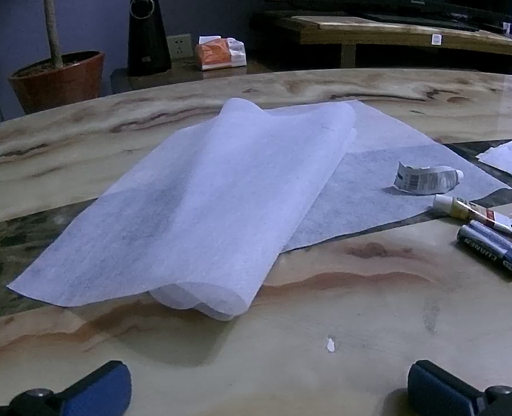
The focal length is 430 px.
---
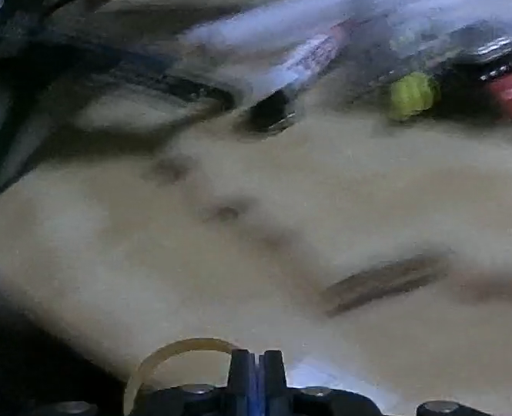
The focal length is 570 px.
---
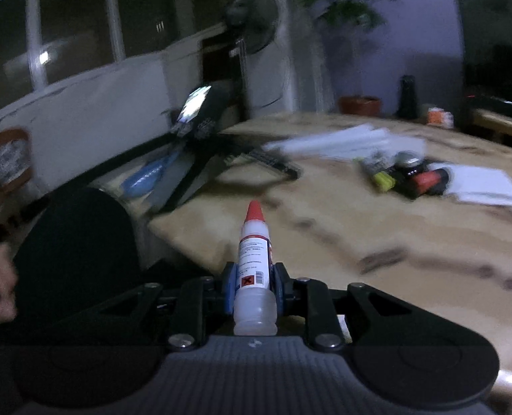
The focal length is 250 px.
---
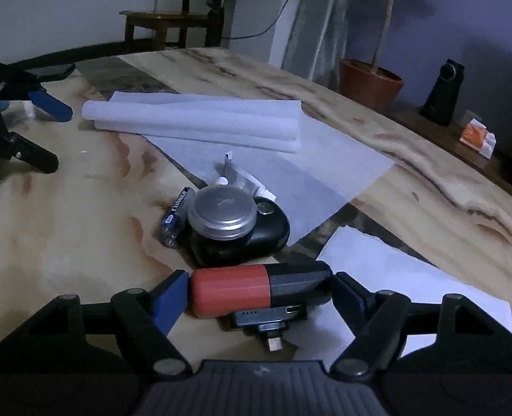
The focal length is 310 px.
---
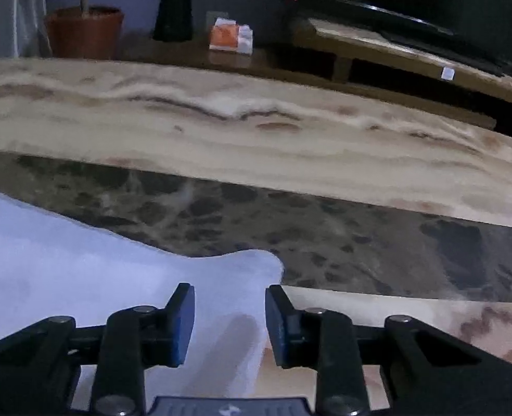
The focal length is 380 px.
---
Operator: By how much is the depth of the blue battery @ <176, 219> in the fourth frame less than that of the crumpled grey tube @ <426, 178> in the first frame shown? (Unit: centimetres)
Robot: 7.1 cm
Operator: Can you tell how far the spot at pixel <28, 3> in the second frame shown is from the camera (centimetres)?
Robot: About 31.2 cm
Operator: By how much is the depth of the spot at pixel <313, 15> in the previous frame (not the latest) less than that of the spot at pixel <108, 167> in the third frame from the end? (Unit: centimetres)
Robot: 109.2 cm
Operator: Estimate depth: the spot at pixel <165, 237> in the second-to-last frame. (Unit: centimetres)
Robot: About 18.8 cm
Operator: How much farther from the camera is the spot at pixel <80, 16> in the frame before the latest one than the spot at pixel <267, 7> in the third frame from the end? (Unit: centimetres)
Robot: 72.0 cm
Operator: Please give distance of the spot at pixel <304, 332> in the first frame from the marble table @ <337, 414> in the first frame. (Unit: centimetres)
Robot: About 4.2 cm
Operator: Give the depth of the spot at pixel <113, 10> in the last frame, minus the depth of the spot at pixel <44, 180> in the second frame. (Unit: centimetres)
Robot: 66.1 cm
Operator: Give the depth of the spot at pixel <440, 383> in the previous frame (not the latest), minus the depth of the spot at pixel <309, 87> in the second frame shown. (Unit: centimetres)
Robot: -36.3 cm
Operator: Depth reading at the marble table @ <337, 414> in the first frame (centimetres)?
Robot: About 13.6 cm
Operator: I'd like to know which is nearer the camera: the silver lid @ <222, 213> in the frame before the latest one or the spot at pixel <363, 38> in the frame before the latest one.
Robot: The silver lid @ <222, 213> in the frame before the latest one
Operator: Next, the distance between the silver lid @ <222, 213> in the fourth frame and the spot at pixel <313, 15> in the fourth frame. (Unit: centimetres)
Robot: About 119.3 cm
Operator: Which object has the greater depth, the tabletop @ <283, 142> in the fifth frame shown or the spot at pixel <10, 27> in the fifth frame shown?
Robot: The spot at pixel <10, 27> in the fifth frame shown
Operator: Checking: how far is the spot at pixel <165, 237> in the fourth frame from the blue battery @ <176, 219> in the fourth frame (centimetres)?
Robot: About 1.4 cm
